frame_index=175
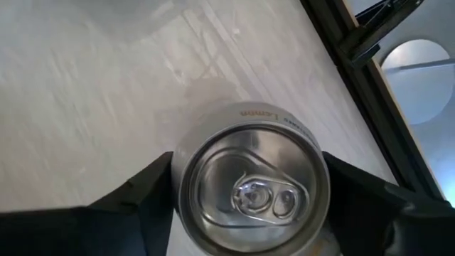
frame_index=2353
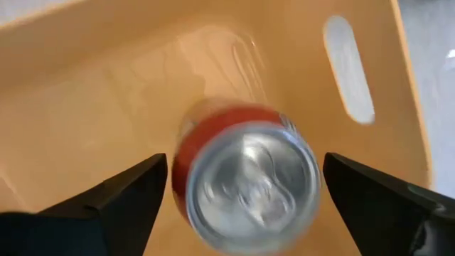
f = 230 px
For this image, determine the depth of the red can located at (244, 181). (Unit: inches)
4
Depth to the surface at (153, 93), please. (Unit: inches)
8
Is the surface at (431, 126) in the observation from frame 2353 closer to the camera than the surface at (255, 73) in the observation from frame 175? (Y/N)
N
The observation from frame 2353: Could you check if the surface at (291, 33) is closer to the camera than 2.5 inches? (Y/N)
N
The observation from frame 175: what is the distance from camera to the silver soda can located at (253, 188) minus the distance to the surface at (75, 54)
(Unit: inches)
-4
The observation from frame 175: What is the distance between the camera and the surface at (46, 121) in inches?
7
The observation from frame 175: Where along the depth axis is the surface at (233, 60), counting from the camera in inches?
8
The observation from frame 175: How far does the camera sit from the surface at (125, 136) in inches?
8
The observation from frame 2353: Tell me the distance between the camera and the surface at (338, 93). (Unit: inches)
6
